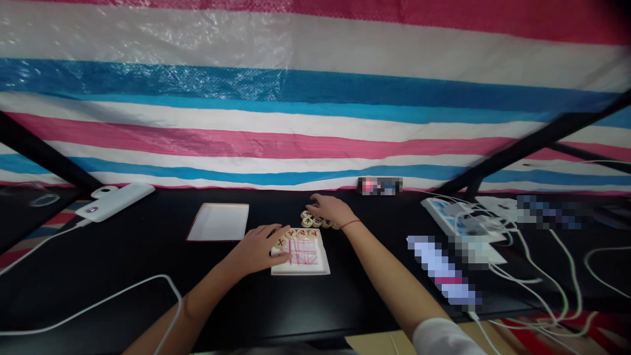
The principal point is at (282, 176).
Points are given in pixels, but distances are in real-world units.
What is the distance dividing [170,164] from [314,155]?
0.335 metres

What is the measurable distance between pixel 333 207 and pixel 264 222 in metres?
0.356

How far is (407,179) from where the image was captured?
21.15 inches

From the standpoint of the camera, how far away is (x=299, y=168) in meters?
0.391

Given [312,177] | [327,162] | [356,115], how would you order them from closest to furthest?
[356,115], [327,162], [312,177]

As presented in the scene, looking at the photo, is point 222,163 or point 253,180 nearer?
point 222,163

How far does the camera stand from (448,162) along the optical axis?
0.469 m

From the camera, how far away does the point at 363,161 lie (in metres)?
0.403

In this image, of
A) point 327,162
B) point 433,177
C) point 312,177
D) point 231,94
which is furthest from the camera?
point 433,177

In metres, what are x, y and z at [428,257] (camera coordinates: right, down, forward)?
(0.363, 0.265, 0.385)

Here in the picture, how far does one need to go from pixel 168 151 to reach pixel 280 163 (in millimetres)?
239

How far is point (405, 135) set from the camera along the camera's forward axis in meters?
0.325

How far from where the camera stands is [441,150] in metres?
0.420

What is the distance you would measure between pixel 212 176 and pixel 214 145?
120mm

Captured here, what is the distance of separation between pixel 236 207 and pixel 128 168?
29.9cm

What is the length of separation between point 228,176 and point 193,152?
0.346 ft

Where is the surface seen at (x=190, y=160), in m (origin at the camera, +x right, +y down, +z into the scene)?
(-0.203, -0.047, 0.347)

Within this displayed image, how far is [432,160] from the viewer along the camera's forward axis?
17.94 inches

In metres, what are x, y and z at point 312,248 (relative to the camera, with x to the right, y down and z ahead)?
(0.073, 0.222, 0.364)

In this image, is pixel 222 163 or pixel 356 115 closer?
pixel 356 115

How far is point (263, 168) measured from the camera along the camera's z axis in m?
0.376

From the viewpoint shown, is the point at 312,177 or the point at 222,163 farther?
the point at 312,177

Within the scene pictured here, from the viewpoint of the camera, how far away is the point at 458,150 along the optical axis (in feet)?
1.408
